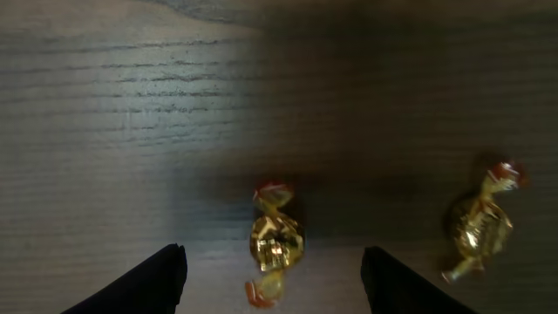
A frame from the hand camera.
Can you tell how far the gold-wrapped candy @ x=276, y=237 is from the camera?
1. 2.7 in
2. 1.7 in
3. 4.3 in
3. 4.3 in
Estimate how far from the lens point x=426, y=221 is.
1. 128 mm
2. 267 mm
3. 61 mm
1. 128 mm
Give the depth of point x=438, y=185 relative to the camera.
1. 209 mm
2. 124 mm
2. 124 mm
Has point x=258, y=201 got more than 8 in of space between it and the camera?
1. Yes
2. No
2. No
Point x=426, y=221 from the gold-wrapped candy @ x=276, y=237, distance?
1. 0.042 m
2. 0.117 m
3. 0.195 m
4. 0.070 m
4. 0.070 m
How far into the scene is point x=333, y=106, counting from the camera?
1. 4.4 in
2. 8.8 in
1. 4.4 in
